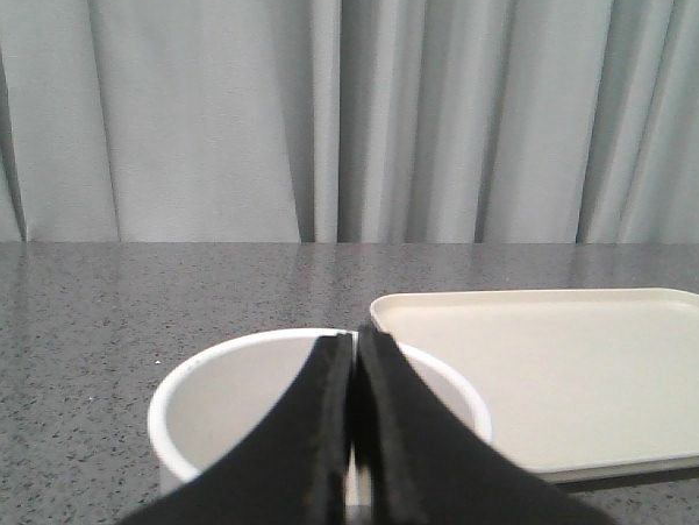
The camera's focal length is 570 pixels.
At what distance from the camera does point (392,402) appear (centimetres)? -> 8.9
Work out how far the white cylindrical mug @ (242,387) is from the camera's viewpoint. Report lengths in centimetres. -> 19.4
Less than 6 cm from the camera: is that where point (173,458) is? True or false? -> False
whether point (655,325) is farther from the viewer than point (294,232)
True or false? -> False
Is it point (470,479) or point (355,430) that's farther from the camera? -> point (355,430)
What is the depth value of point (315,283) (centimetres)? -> 51.6
